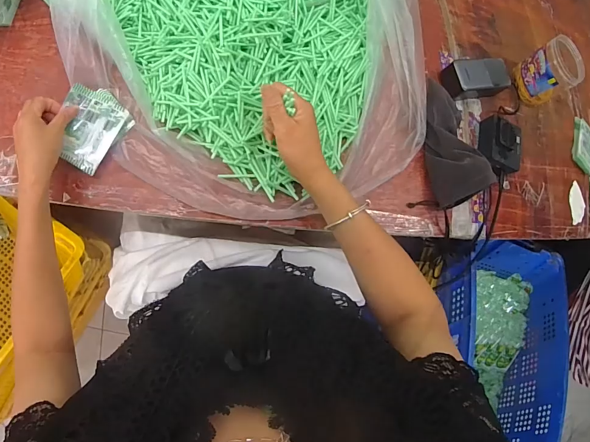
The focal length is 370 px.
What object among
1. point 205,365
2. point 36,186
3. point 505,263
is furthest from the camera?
point 505,263

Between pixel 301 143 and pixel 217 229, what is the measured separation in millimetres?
277

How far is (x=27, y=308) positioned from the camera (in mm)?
334

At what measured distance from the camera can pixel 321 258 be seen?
62.5cm

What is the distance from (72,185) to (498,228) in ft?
2.253

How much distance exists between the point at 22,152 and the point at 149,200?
0.181 m

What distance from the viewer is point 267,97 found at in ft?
1.338

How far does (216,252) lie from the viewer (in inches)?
23.26

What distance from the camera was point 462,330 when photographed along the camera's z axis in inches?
26.54

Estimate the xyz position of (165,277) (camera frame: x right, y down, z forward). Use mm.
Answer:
(-195, 91, 547)

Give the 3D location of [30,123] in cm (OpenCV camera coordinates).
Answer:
(-31.9, -11.5, 36.0)

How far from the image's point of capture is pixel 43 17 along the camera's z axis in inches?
17.57

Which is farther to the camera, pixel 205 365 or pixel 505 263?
pixel 505 263

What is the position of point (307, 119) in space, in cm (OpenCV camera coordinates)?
(1.7, -11.6, 42.2)

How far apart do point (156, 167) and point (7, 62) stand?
0.333 metres

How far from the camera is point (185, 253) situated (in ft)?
1.874

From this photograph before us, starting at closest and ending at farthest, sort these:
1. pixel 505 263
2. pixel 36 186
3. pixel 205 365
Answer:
pixel 205 365 → pixel 36 186 → pixel 505 263

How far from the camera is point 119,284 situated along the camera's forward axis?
548 millimetres

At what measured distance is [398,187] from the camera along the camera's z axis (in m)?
0.545

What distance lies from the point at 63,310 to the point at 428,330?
1.364 feet

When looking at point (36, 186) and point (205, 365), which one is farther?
point (36, 186)

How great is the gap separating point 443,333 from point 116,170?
1.515ft

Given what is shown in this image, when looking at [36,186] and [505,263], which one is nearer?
[36,186]
